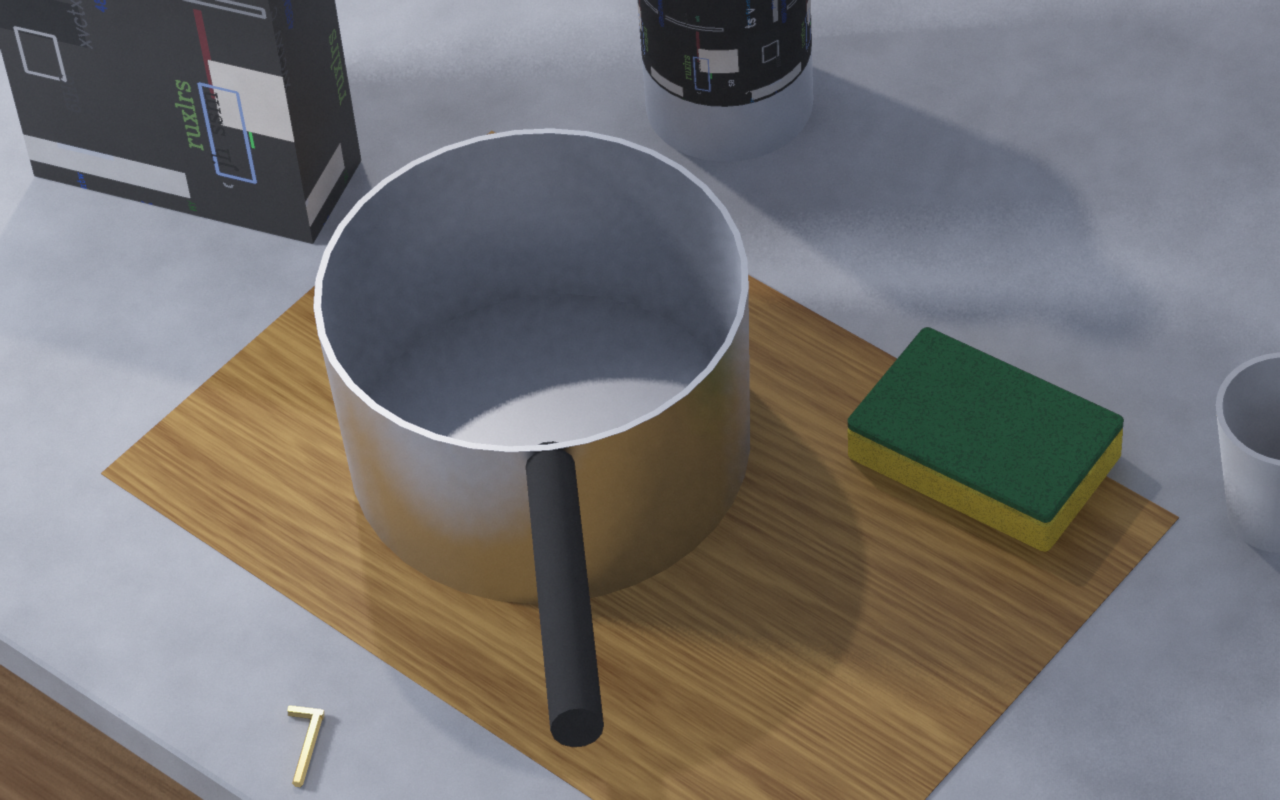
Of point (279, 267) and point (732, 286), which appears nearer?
point (732, 286)

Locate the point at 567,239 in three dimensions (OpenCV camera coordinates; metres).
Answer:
(-0.036, -0.079, 1.761)

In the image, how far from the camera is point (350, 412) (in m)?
1.632

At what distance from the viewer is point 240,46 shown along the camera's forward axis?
1.732m

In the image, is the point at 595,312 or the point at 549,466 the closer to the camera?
the point at 549,466

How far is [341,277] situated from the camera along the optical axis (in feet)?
5.529

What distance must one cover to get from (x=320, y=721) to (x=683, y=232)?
11.56 inches

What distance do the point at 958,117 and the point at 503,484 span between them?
392 mm

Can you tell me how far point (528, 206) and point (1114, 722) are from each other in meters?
0.383

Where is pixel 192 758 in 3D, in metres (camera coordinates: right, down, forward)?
(-0.203, 0.162, 1.626)

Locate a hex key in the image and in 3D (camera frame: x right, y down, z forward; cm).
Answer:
(308,741), at (-15.0, 15.4, 162.3)

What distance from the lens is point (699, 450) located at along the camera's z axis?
5.369ft

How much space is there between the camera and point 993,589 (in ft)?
5.449

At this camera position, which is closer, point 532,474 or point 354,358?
point 532,474

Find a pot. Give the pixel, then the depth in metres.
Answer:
(535, 349), 1.768 metres

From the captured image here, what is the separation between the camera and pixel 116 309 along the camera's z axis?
1.808 meters

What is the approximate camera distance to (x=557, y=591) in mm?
1508

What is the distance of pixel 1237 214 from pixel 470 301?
0.389 m

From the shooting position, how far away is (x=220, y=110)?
5.821ft
